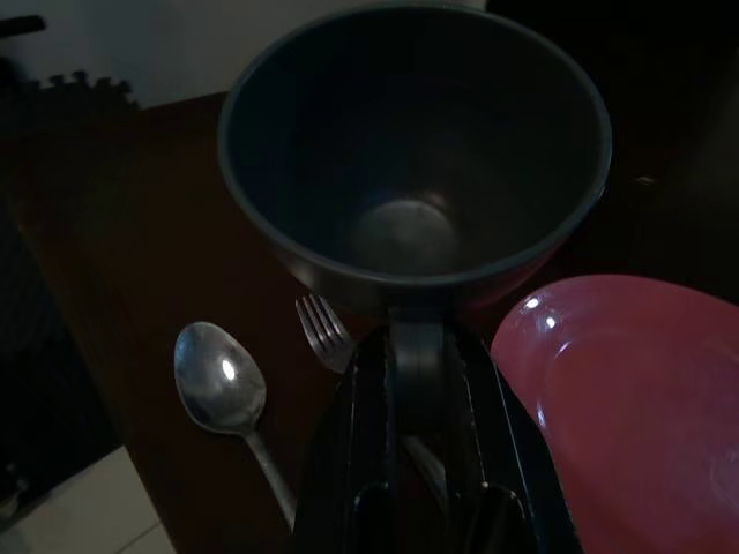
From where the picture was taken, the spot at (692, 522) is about 236 mm away.
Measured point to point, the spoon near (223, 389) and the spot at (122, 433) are 62 mm apart.
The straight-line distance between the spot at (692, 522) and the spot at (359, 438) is 249 mm.
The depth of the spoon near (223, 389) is 277 mm.
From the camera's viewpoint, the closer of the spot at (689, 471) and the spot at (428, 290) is the spot at (428, 290).
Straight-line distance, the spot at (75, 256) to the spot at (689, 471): 443 mm.
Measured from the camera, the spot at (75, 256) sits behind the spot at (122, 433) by 102 mm.
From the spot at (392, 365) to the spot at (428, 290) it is 18 mm.
